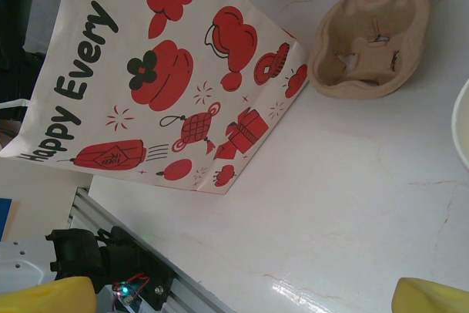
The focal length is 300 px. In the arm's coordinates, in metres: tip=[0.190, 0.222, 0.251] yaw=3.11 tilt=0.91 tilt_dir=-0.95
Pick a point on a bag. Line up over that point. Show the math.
Bag: pixel (161, 92)
Spot straight below the gripper: (402, 264)
Gap right in the image ≈ -0.135 m
Gap up in the image ≈ 0.141 m
Image right, in the arm's axes = (cos(yaw), sin(yaw)) = (cos(3.11), sin(3.11)) = (-1.000, 0.032)
Image up, in the arm's axes = (-sin(yaw), cos(yaw)) = (-0.032, -1.000)
Move = gap right × image right + gap up × image up = -0.135 × (-1.000, 0.032) + 0.141 × (-0.032, -1.000) = (0.130, -0.145) m
New position = tip + move = (0.190, 0.222) + (0.130, -0.145) = (0.320, 0.077) m
Distance to move = √(0.130² + (-0.145)²) = 0.195 m
Lined up to begin with (within 0.02 m)? 0.195 ≥ 0.02, so no
